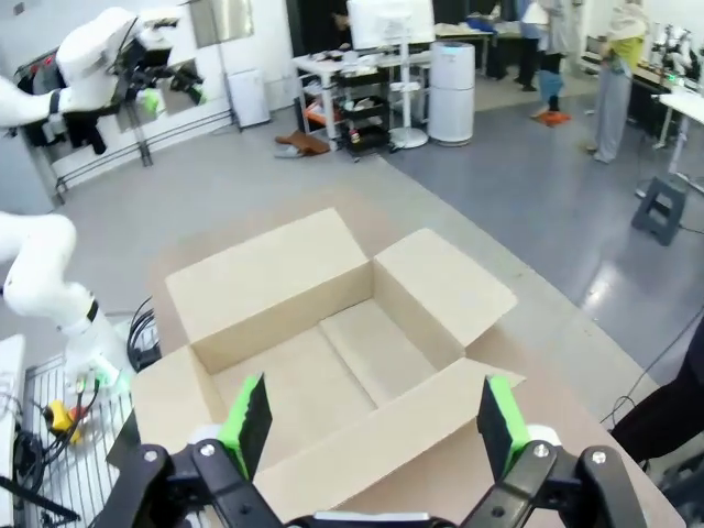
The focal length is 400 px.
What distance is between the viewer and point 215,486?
8.5cm

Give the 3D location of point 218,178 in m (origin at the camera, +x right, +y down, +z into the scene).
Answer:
(-1.097, -0.774, 3.036)

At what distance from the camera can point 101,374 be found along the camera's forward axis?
775mm

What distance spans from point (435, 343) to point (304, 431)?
0.249m

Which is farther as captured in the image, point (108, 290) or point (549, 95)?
point (549, 95)

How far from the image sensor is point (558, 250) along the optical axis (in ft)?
7.094

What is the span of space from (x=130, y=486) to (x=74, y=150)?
4.278 meters

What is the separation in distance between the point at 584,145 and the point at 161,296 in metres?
3.835

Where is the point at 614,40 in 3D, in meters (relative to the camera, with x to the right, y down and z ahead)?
(2.085, -1.850, 2.206)

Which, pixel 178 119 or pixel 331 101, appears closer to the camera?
pixel 331 101

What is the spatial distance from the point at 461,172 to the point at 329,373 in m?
2.567

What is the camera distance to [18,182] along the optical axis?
103.13 inches

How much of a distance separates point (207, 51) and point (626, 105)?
3.962 meters

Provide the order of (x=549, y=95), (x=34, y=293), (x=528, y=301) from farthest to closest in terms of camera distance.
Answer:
(x=549, y=95)
(x=528, y=301)
(x=34, y=293)

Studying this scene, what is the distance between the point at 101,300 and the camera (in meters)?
2.055

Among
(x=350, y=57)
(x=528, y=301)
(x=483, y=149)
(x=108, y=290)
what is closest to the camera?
(x=528, y=301)

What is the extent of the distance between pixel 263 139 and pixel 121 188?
1.443 m

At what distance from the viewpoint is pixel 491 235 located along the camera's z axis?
7.512ft

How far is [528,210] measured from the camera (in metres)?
2.466

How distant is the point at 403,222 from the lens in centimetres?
242.9

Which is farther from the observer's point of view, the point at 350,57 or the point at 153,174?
the point at 153,174

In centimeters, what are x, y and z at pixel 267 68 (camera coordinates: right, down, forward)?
(-89.1, -216.4, 370.8)

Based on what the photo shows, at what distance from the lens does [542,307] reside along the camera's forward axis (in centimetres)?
184.2
